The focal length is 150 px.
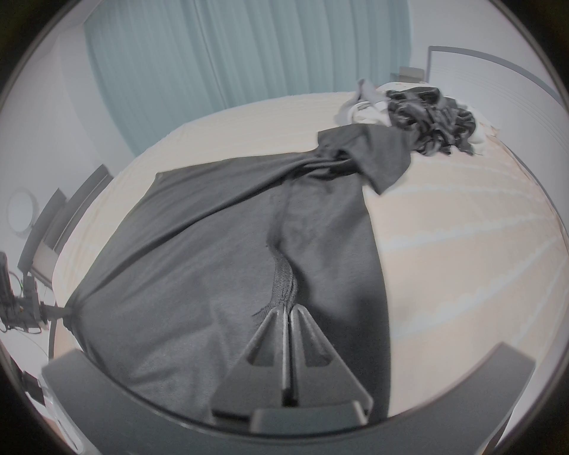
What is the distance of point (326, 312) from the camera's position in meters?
0.103

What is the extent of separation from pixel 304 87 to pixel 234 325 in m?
1.584

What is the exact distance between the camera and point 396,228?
139 mm

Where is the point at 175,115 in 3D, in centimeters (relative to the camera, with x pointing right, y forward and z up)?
(-117.0, 119.9, 121.3)

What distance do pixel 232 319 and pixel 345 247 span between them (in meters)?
0.111

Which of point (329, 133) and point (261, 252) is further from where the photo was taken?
point (329, 133)

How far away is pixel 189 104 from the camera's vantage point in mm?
1123

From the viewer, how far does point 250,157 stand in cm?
26.6

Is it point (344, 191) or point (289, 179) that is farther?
point (289, 179)

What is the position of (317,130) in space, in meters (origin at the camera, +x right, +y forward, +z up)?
(0.080, 0.324, 0.232)

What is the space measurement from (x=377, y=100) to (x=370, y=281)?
14.85 inches

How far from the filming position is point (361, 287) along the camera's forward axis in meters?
0.104

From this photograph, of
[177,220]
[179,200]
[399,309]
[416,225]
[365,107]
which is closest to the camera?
[399,309]

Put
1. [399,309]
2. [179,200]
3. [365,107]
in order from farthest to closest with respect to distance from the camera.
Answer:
[365,107] > [179,200] > [399,309]

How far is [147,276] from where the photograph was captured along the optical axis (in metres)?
0.140

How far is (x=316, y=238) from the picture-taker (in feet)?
0.449

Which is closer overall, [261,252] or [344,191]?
[261,252]

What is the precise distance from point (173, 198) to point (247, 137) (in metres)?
0.247

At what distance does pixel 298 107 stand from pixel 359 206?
0.600 metres

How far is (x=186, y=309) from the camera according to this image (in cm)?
11.4

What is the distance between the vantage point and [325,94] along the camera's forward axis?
0.731 meters

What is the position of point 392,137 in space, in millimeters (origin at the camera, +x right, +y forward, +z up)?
(143, 158, 119)

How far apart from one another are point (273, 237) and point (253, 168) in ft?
0.474
